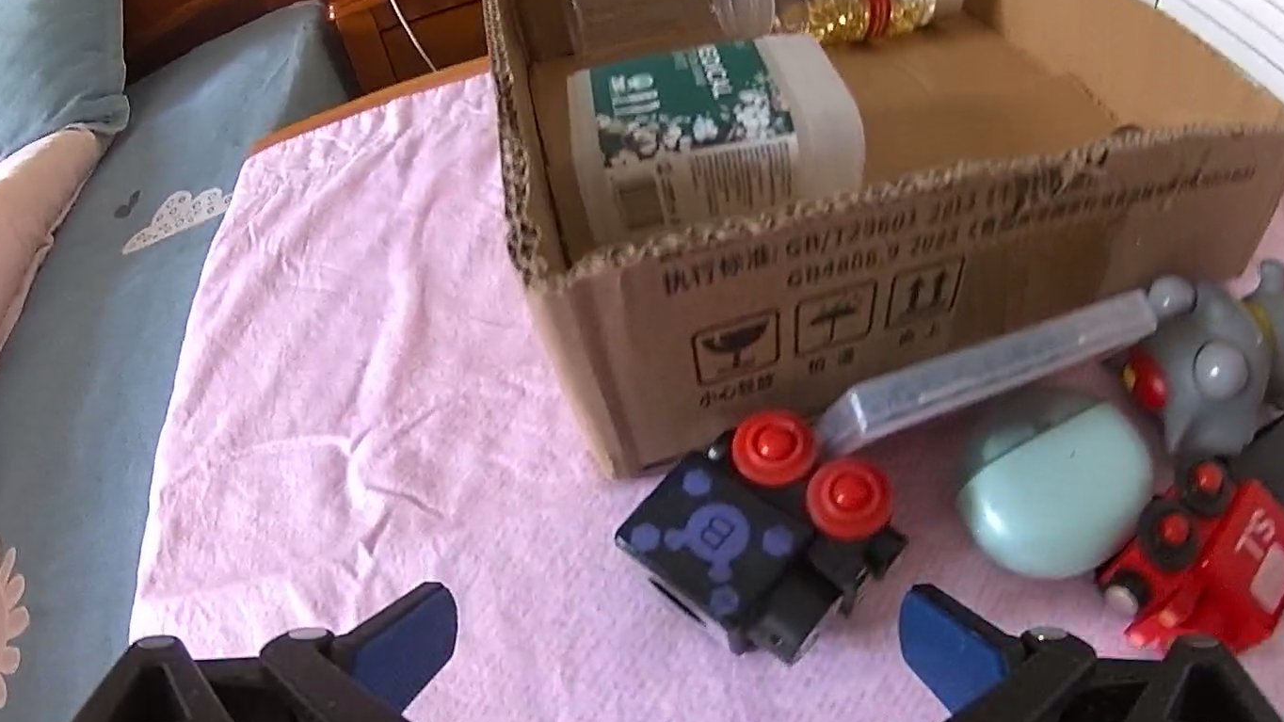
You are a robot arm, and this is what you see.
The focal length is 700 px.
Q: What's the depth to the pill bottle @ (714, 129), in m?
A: Approximately 0.183 meters.
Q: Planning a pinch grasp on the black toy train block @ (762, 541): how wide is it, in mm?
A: 51 millimeters
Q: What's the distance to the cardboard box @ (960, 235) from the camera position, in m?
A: I'd say 0.146 meters.
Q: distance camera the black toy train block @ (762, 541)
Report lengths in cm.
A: 14.9 centimeters or so.
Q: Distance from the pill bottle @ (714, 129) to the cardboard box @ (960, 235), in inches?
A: My estimate is 3.0 inches.
